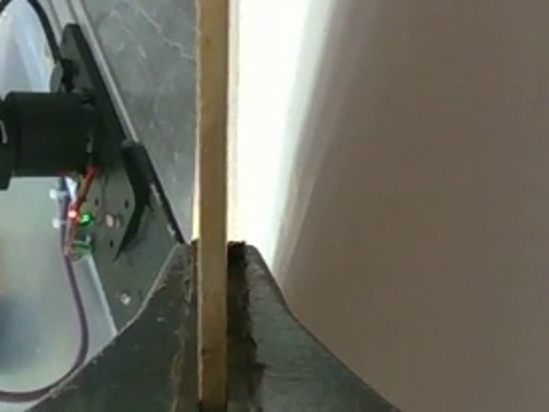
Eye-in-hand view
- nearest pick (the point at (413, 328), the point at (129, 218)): point at (413, 328)
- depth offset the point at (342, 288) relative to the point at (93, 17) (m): -0.266
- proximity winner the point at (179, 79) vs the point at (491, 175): point at (491, 175)
